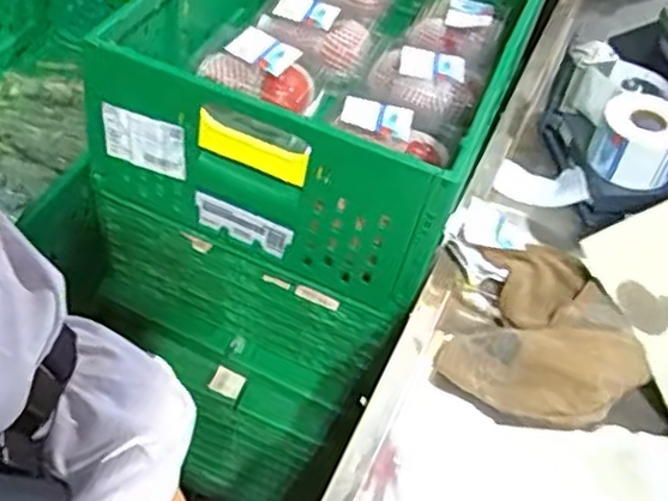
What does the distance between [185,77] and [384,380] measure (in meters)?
0.336

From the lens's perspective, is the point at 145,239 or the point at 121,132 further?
the point at 145,239

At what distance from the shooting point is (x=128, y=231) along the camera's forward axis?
0.908 metres

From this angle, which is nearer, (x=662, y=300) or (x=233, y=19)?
(x=662, y=300)

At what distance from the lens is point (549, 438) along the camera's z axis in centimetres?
71.7

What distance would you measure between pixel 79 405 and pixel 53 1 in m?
1.050

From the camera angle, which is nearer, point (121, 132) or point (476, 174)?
point (121, 132)

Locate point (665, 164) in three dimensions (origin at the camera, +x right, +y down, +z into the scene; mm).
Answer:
(349, -93, 870)

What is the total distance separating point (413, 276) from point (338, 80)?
0.352 metres

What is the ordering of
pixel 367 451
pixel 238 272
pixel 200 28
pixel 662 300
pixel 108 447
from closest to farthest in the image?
pixel 108 447 < pixel 367 451 < pixel 662 300 < pixel 238 272 < pixel 200 28

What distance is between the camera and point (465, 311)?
2.667ft

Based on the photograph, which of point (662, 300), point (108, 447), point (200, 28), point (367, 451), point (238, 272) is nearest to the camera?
point (108, 447)

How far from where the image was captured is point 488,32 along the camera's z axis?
1073mm

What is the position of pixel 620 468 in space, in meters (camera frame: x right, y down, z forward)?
(0.243, 0.186, 0.706)

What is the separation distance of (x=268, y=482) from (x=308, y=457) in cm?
13.6

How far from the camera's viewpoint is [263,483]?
1.074 m

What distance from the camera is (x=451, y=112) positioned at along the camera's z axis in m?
0.961

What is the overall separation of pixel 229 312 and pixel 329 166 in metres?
0.289

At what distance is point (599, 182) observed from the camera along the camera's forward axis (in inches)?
35.82

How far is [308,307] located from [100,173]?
11.01 inches

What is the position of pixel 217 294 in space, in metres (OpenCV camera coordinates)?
(-0.142, 0.053, 0.925)

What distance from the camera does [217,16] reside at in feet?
3.307

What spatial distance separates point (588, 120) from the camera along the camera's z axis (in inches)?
38.63
